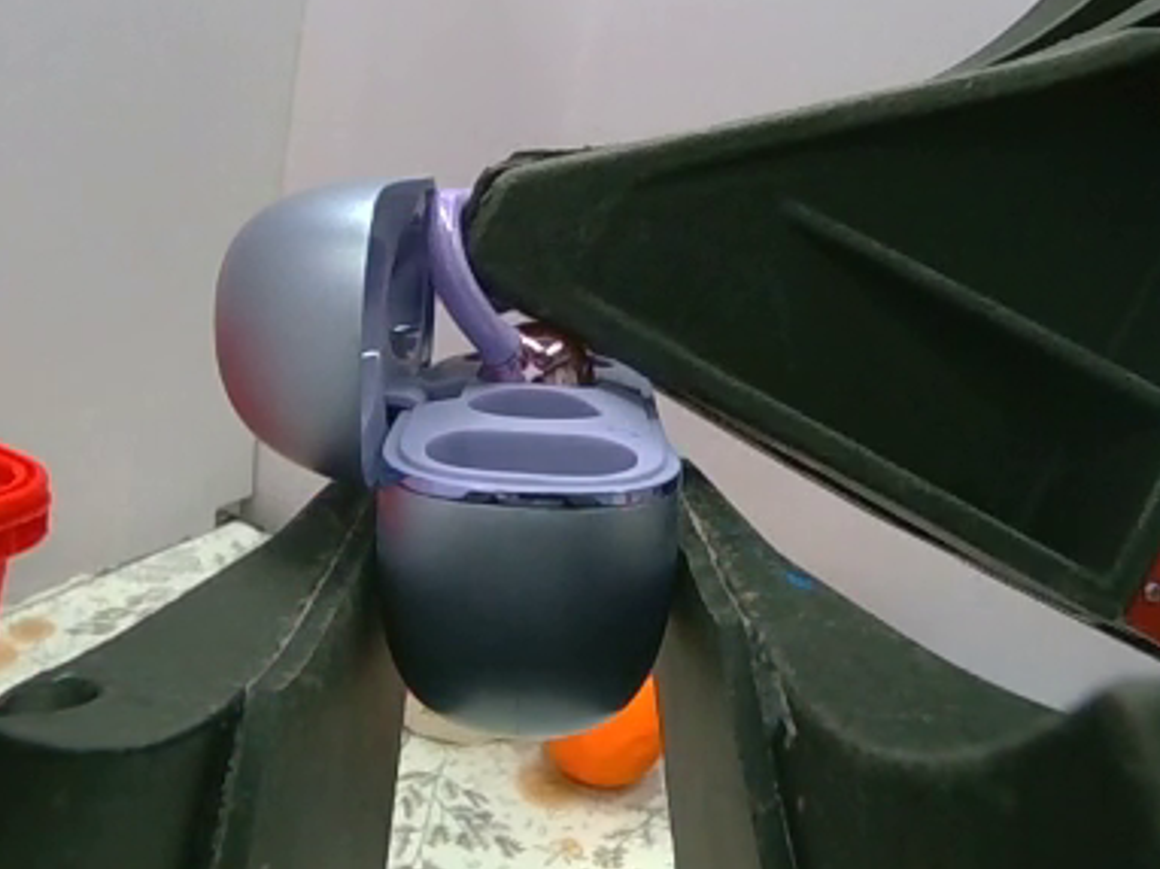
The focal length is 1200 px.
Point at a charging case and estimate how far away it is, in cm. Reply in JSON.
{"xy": [523, 566], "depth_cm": 9.6}
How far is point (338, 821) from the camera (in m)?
0.089
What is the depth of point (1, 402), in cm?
77.4
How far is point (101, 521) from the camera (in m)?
0.873
